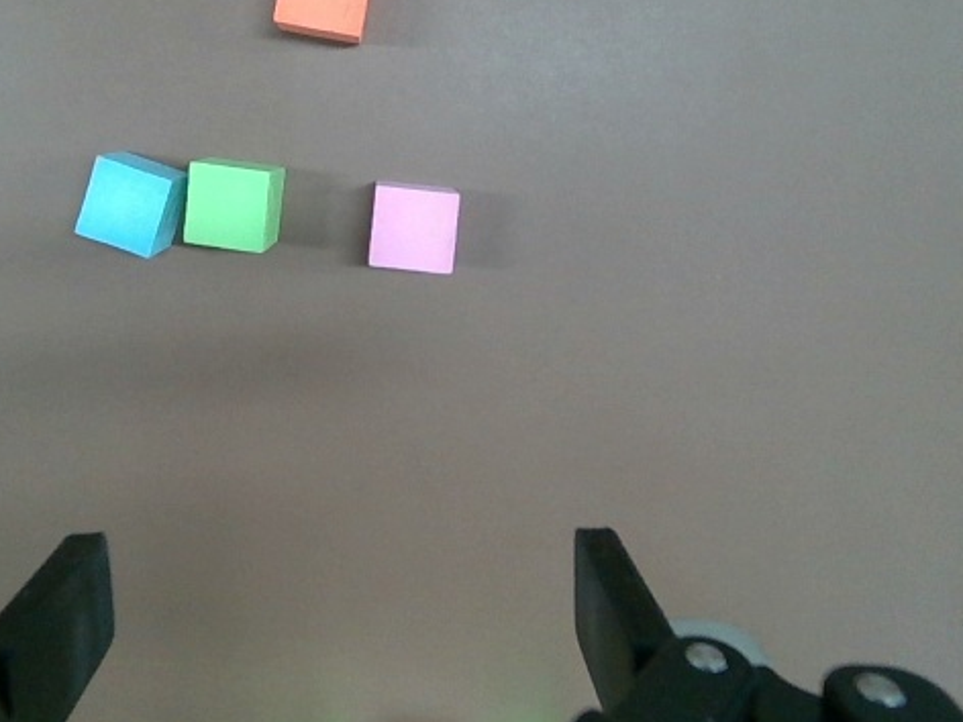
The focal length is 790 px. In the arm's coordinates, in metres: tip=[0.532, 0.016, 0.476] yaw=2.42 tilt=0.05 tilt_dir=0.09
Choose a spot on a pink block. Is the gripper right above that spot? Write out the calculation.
Pink block: pixel (417, 219)
Where the gripper would land: (397, 246)
Gap right in the image ≈ 0.015 m
Gap up in the image ≈ 0.020 m
Image right, in the arm's axes = (cos(yaw), sin(yaw)) = (cos(2.42), sin(2.42)) = (-0.751, 0.661)
Image up, in the arm's axes = (-sin(yaw), cos(yaw)) = (-0.661, -0.751)
Move = gap right × image right + gap up × image up = 0.015 × (-0.751, 0.661) + 0.020 × (-0.661, -0.751) = (-0.024, -0.005) m
New position = tip + move = (0.532, 0.016) + (-0.024, -0.005) = (0.508, 0.011) m
Distance to move = √((-0.024)² + (-0.005)²) = 0.025 m
Lined up (within 0.02 m)? 0.025 ≥ 0.02, so no
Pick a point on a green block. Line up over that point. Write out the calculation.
Green block: pixel (235, 198)
Where the gripper would land: (397, 246)
Gap right in the image ≈ -0.116 m
Gap up in the image ≈ 0.036 m
Image right, in the arm's axes = (cos(yaw), sin(yaw)) = (cos(2.42), sin(2.42)) = (-0.751, 0.661)
Image up, in the arm's axes = (-sin(yaw), cos(yaw)) = (-0.661, -0.751)
Move = gap right × image right + gap up × image up = -0.116 × (-0.751, 0.661) + 0.036 × (-0.661, -0.751) = (0.063, -0.104) m
New position = tip + move = (0.532, 0.016) + (0.063, -0.104) = (0.595, -0.088) m
Distance to move = √(0.063² + (-0.104)²) = 0.122 m
Lined up to begin with (within 0.02 m)? 0.122 ≥ 0.02, so no
